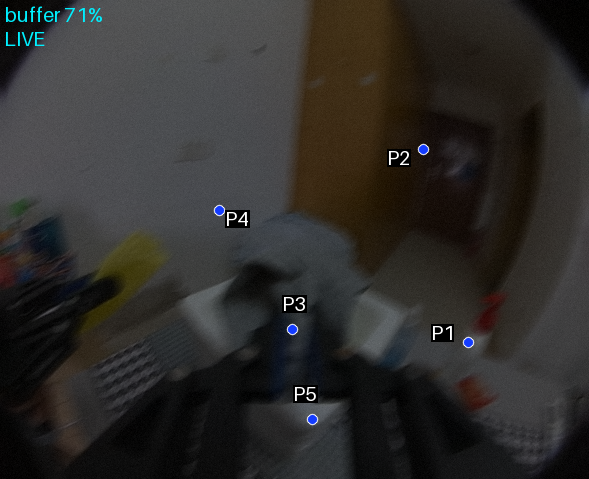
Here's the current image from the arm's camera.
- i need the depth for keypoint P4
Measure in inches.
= 46
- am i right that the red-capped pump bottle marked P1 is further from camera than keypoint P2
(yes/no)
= no
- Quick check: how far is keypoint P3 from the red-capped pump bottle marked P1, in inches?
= 10
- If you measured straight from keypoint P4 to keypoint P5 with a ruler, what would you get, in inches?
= 47
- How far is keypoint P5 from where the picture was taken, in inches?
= 5
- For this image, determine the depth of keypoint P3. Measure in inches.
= 4
